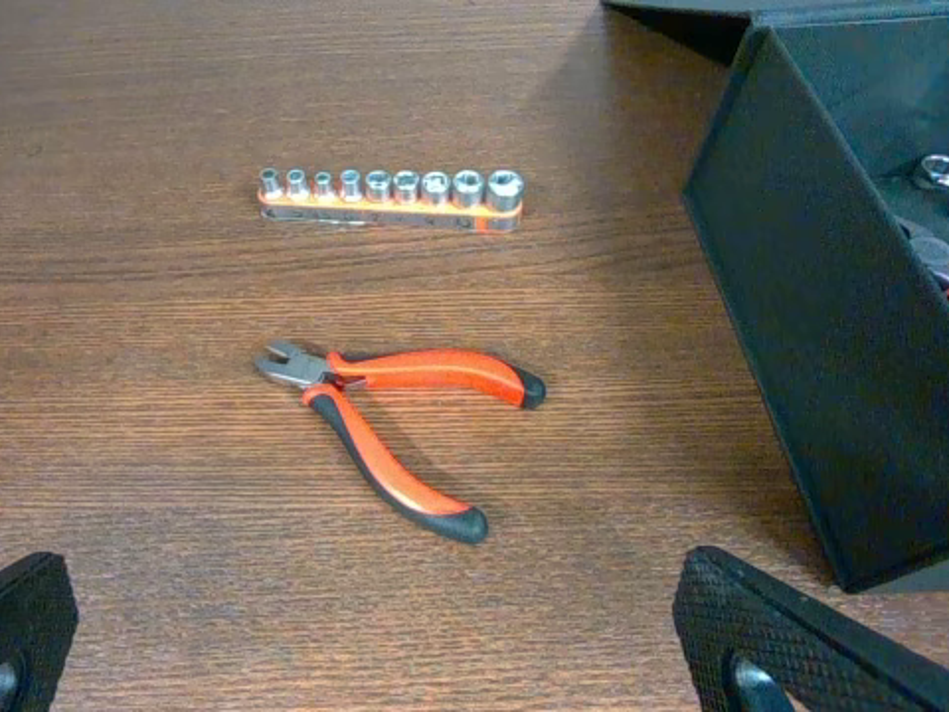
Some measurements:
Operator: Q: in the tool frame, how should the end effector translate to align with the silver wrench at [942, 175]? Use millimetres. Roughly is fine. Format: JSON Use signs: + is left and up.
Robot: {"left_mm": -243, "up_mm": 22}
